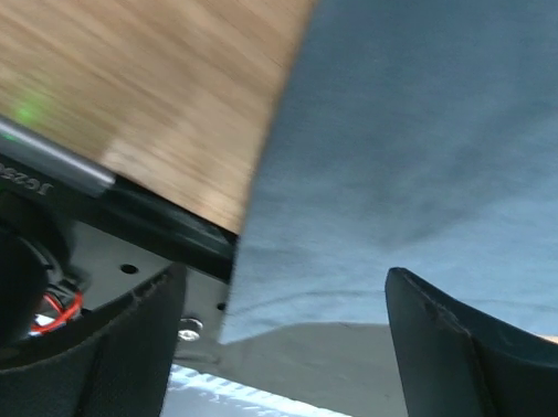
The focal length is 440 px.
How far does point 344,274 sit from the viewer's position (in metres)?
0.170

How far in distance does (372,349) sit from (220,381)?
0.092 metres

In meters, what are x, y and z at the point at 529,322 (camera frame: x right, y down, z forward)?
(0.120, 0.054, 0.198)

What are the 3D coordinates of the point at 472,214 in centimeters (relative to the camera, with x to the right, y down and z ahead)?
(6.5, 0.2, 14.3)

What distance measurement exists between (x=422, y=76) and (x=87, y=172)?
0.099 metres

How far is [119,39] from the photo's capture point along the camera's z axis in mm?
102

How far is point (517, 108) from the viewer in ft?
0.368

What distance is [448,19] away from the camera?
0.314 feet

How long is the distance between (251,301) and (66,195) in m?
0.080

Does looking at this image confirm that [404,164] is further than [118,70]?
Yes

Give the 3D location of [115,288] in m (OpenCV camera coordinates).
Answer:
(-0.063, 0.031, 0.169)

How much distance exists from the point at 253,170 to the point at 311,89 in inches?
1.27

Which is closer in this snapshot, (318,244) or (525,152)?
(525,152)

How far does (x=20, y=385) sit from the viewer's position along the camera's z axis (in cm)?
6.0

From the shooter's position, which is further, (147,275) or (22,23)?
(147,275)

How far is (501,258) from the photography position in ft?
0.532

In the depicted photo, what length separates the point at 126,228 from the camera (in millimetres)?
148

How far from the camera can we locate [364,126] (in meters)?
0.118

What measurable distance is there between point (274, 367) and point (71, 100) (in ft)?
0.565

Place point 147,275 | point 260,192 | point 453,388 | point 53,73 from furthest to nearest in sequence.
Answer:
point 147,275 → point 260,192 → point 53,73 → point 453,388

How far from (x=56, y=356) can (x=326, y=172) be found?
8.5 cm

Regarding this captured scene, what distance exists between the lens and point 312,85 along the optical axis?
109mm

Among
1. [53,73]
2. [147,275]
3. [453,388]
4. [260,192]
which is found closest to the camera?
[453,388]
